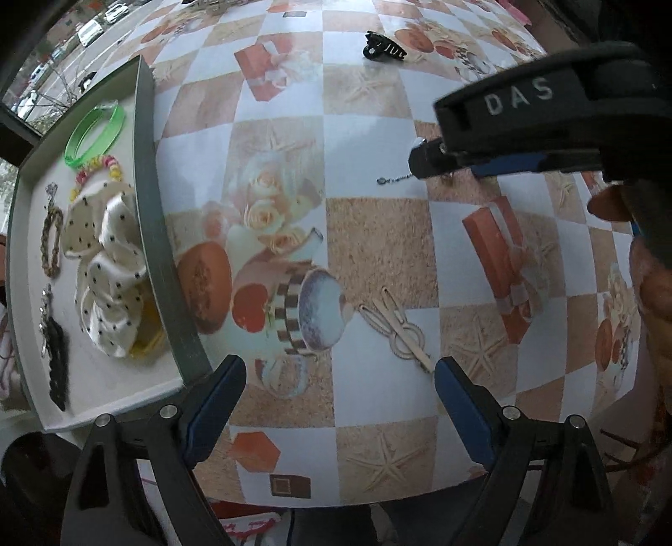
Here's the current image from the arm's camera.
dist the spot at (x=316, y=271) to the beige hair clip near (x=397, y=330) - 5.8 cm
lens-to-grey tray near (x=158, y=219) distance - 12.9 cm
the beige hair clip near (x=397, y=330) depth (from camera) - 14.7 cm
